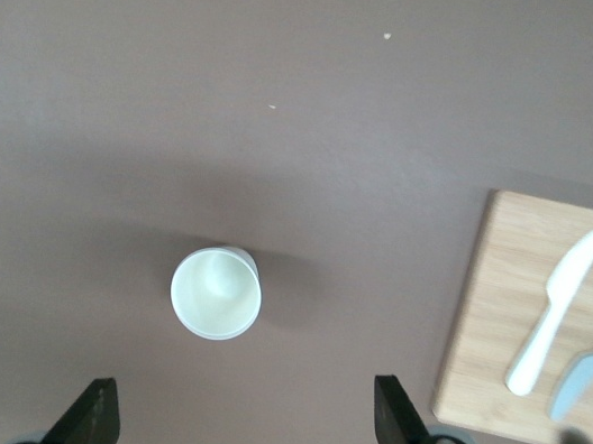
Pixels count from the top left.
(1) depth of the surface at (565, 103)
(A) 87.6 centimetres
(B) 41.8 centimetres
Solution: B
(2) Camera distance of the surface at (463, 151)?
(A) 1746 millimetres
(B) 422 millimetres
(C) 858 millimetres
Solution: B
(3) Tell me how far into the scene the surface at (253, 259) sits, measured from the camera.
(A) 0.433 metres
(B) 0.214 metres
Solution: A
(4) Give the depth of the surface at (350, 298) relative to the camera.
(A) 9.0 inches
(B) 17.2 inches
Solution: B
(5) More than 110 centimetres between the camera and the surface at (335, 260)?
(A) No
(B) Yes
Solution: A
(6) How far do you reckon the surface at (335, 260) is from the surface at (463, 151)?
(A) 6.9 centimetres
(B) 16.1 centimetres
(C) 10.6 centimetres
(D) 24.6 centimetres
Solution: B
